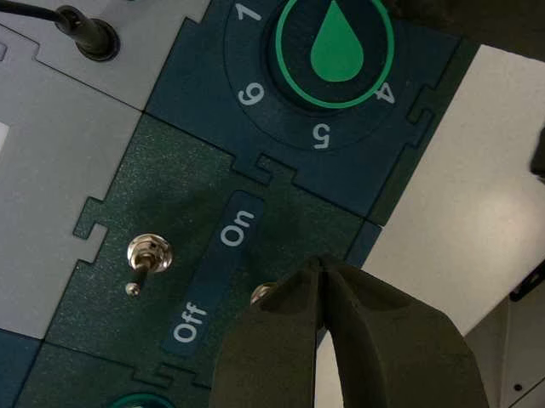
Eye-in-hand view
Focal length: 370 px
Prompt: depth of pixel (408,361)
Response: 68 millimetres.

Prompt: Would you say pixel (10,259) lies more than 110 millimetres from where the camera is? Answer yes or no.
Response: Yes.

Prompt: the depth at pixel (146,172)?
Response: 142 millimetres.

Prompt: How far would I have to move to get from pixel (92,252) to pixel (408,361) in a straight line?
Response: 123 millimetres.

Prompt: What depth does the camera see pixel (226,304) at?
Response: 159 millimetres.

